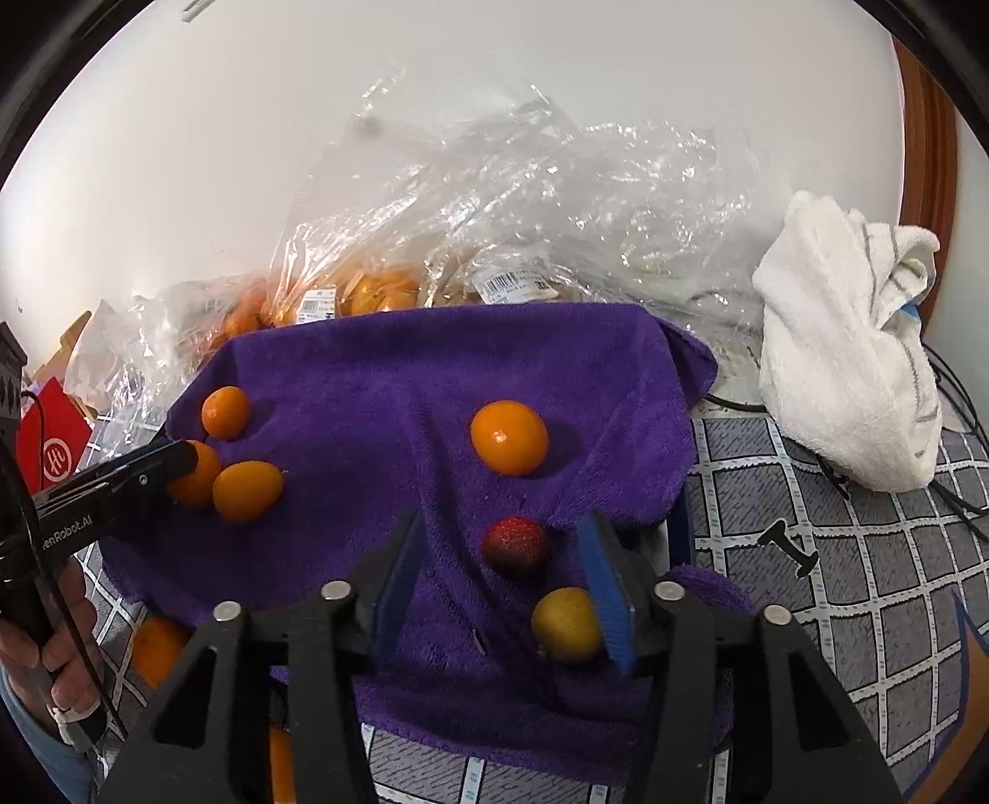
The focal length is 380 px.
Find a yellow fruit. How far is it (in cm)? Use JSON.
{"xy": [564, 623], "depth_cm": 10.3}
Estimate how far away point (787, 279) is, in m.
0.167
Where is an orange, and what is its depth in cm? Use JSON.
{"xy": [509, 435], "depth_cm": 15.8}
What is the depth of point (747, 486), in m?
0.147
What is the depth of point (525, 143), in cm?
25.8
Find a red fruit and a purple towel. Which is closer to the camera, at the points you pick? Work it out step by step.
Red fruit: at (515, 544), depth ≈ 13.0 cm
Purple towel: at (382, 383), depth ≈ 23.5 cm
Comparison: 13.0 < 23.5
Closer: red fruit
